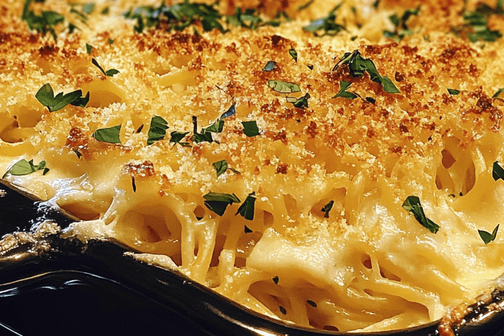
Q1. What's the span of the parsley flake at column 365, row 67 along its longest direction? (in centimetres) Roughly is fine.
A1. 2 cm

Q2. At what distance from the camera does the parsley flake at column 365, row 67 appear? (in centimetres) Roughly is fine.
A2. 31 cm

